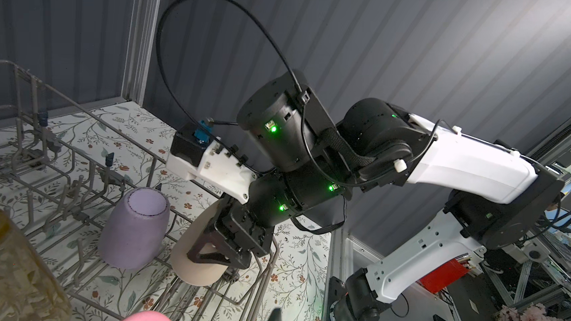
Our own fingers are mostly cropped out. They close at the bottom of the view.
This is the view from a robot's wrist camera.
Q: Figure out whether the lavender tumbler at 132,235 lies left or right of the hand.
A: Left
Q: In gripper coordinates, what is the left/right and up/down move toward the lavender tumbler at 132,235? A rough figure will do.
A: Left by 23 centimetres, down by 10 centimetres
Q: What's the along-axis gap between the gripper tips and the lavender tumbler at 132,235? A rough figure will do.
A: 18 centimetres
